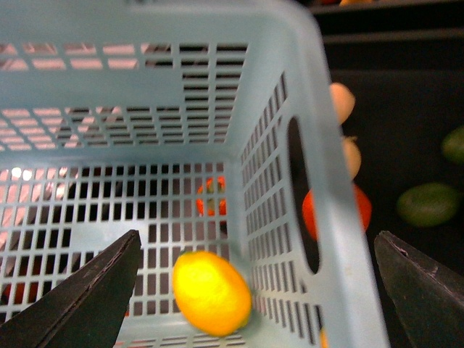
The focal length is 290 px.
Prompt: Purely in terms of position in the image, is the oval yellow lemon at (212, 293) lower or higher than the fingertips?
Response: lower

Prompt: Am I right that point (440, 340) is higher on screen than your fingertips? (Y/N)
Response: N

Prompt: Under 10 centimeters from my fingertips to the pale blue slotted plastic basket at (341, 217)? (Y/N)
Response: Y

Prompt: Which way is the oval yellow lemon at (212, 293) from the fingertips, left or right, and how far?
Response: left by 2.7 centimeters

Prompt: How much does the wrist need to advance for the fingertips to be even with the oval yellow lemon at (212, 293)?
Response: 10.0 centimeters

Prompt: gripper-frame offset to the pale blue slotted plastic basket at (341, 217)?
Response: right by 5.0 centimeters, then down by 2.5 centimeters, then forward by 4.6 centimeters

